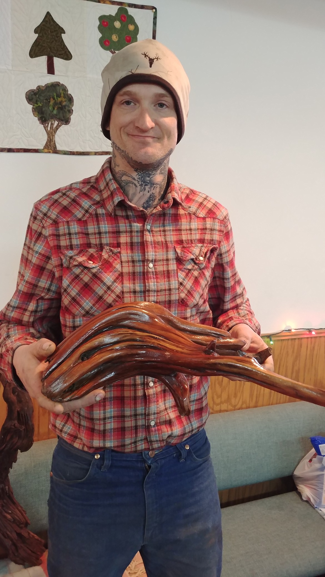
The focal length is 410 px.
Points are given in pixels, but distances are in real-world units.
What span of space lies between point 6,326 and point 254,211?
1418 millimetres

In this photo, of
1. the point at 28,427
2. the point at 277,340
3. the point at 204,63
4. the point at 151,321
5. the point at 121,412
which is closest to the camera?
the point at 151,321

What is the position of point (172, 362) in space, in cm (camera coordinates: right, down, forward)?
(2, 13, 75)

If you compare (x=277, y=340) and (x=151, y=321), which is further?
(x=277, y=340)

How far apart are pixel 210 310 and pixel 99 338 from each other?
1.29 feet

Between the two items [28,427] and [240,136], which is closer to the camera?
[28,427]

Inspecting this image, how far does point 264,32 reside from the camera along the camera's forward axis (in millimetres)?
1854

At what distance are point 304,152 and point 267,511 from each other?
67.1 inches

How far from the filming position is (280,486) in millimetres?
2225

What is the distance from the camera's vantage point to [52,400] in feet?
2.33

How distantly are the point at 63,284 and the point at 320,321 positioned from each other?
1724mm

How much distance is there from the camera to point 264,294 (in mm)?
2090

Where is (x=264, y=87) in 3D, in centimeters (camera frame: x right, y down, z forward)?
(47, -93, 190)

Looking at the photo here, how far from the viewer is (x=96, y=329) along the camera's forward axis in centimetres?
75

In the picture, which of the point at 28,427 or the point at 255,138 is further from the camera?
the point at 255,138

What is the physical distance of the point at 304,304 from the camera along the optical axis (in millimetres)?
2191

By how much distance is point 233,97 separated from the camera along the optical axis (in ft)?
6.09

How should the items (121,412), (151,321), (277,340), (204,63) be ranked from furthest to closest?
(277,340) → (204,63) → (121,412) → (151,321)

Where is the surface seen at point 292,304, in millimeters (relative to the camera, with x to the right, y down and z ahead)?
(678, 84, 2162)

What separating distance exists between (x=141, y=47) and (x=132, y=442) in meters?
0.86

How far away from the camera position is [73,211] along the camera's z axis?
93 centimetres

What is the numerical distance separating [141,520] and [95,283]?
530 millimetres

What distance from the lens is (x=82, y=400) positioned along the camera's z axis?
0.71m
